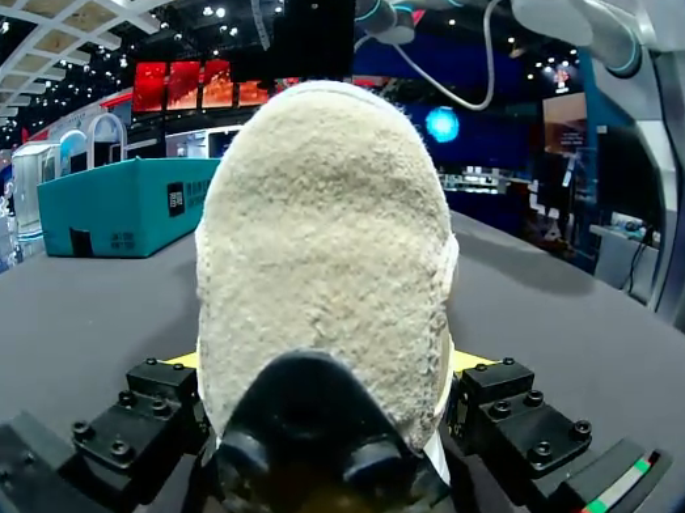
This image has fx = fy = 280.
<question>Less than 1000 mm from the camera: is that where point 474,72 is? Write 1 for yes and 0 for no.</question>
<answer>0</answer>
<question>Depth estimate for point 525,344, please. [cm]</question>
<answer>16 cm.</answer>
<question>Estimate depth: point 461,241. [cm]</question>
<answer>41 cm.</answer>
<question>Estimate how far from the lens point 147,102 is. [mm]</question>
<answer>3917 mm.</answer>
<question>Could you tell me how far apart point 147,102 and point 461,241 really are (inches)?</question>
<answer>245 in.</answer>
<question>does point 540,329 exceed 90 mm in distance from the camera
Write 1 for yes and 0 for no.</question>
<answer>1</answer>
